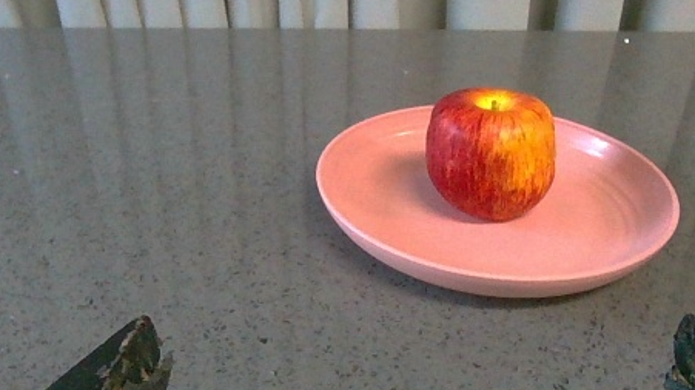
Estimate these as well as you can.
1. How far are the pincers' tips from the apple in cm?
21.7
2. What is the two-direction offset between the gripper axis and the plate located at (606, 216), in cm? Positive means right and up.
[13.3, -11.2]
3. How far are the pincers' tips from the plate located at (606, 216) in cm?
27.4
